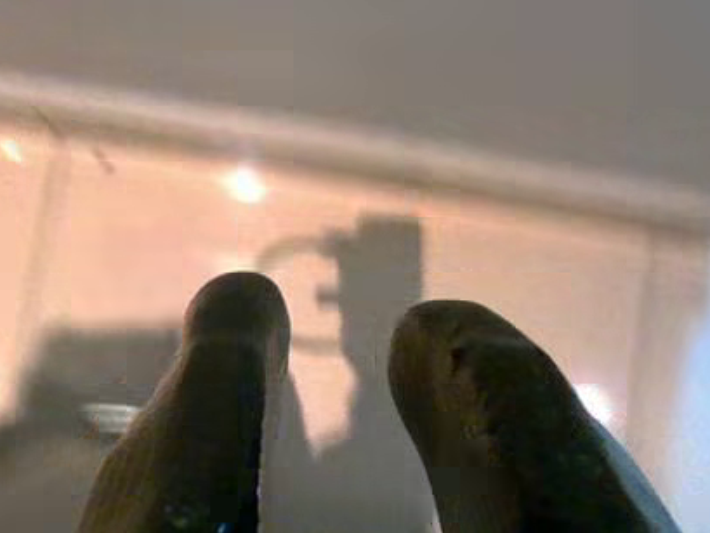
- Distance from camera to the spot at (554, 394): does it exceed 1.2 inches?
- Yes
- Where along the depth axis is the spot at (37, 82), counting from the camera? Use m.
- 0.555 metres
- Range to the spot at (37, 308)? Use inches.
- 24.7 inches
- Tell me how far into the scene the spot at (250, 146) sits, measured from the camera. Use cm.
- 62.0 centimetres
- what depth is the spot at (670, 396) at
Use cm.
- 70.2 centimetres
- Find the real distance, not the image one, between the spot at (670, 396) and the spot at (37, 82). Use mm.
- 645 millimetres
